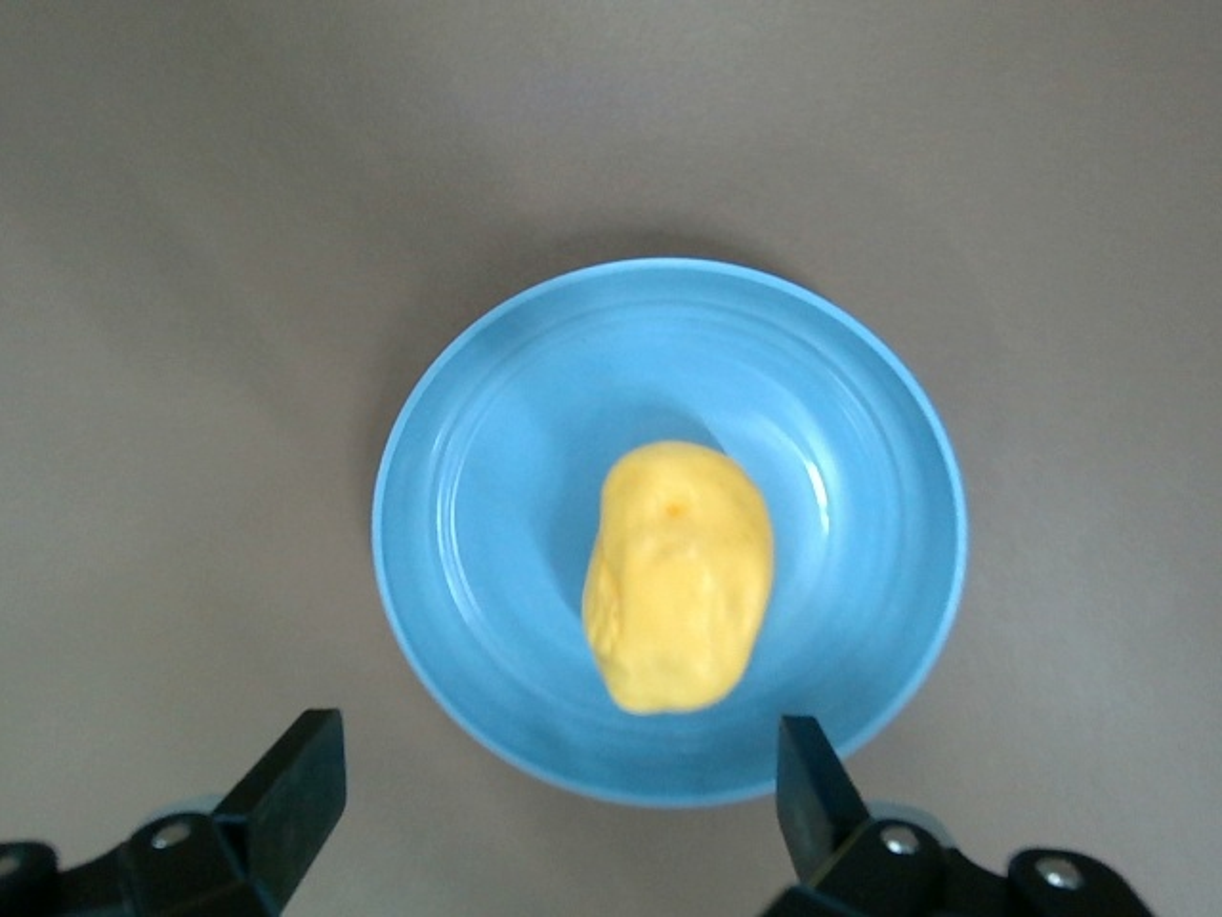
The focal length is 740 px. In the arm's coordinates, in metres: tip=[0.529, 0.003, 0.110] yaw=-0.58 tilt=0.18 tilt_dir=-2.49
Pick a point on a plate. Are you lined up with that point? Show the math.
Plate: pixel (604, 362)
Spot straight below the gripper: (592, 587)
Offset right in the picture: about 0.002 m
Offset up in the picture: about 0.065 m
Picture right, in the arm's axes = (cos(yaw), sin(yaw)) = (cos(-0.58), sin(-0.58)) = (0.836, -0.548)
Picture up, in the arm's axes = (-sin(yaw), cos(yaw)) = (0.548, 0.836)
Move = offset right * picture right + offset up * picture up = 0.002 * (0.836, -0.548) + 0.065 * (0.548, 0.836) = (0.037, 0.053) m
New position = tip + move = (0.529, 0.003) + (0.037, 0.053) = (0.566, 0.056) m
Distance to move = sqrt(0.037^2 + 0.053^2) = 0.065 m
Lined up (within 0.02 m)? 0.065 >= 0.02, so no
